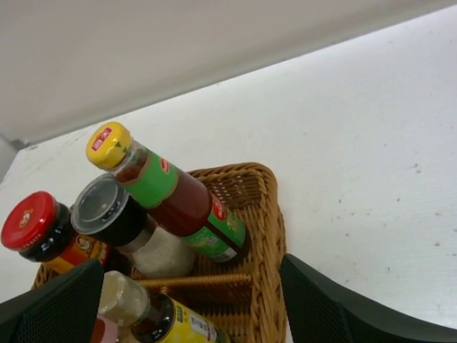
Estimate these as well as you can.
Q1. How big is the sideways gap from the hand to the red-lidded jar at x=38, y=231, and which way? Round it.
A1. Left by 15 centimetres.

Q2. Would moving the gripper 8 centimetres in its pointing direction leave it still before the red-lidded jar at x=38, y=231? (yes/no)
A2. Yes.

